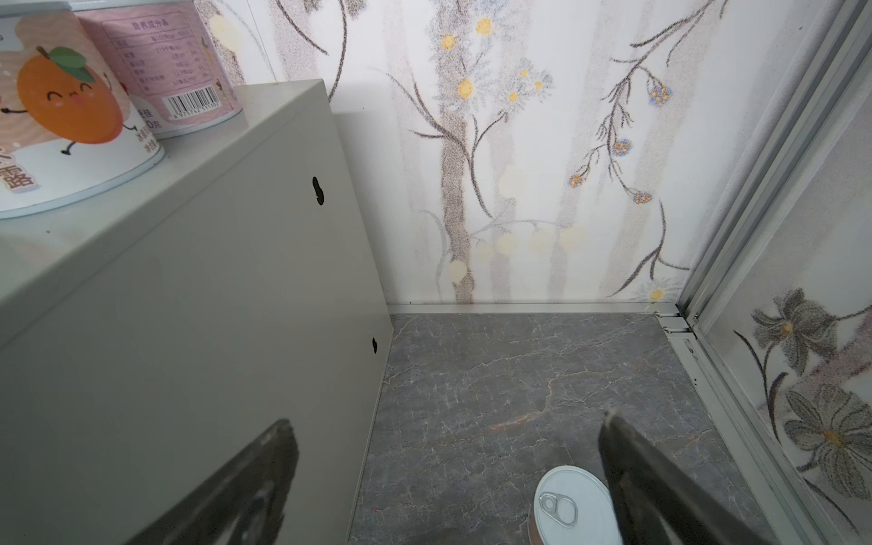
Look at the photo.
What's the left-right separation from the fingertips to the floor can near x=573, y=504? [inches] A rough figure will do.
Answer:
5 in right
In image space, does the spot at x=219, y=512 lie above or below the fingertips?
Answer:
below
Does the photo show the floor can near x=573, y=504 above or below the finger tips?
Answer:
below
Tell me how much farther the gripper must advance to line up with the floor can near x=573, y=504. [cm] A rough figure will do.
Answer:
9 cm
